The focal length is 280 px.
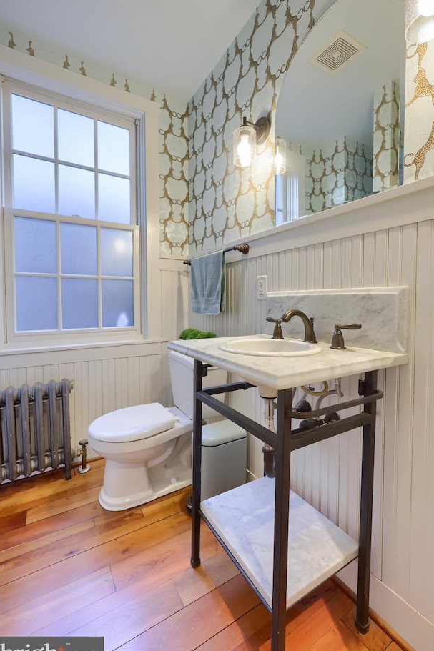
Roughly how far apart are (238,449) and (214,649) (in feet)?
2.34

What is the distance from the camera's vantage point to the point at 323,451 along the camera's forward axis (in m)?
1.08

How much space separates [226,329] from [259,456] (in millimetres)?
721

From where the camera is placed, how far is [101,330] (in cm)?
200

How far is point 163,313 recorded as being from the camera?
2137 mm

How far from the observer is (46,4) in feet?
4.82

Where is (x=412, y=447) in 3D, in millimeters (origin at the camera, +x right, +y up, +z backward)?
(570, -357, -815)

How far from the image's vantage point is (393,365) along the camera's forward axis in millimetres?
783

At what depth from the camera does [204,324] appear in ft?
6.49

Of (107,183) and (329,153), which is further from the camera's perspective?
(107,183)

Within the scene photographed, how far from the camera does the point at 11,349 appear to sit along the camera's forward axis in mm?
1680

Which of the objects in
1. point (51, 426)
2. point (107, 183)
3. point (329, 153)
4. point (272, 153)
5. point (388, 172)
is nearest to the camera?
point (388, 172)

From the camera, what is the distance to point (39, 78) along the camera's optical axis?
1.70 metres

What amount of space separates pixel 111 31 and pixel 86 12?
14 centimetres

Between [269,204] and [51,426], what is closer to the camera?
[269,204]

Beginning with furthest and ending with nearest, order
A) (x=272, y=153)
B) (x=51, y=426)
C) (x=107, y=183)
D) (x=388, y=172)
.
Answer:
1. (x=107, y=183)
2. (x=51, y=426)
3. (x=272, y=153)
4. (x=388, y=172)

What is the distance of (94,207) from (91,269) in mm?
432

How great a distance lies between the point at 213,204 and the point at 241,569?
1826mm

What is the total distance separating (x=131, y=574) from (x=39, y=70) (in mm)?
2585

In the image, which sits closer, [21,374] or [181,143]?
[21,374]

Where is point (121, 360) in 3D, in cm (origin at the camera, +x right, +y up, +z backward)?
(-66, -24, -197)

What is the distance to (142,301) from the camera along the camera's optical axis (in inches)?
83.3

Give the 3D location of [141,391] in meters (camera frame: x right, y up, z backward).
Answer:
(-0.54, -0.48, -2.05)
